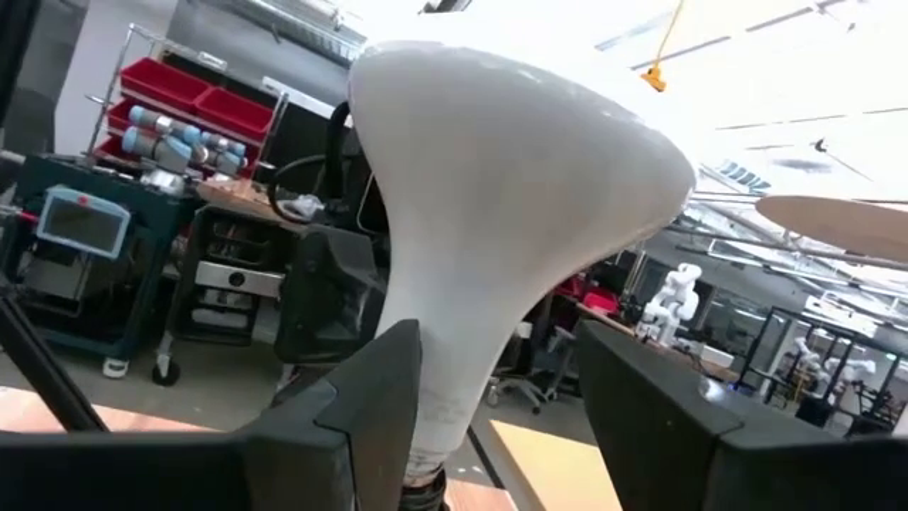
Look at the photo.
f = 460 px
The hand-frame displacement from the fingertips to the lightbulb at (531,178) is 0.5 centimeters to the right, 3.7 centimeters up and 0.2 centimeters forward.
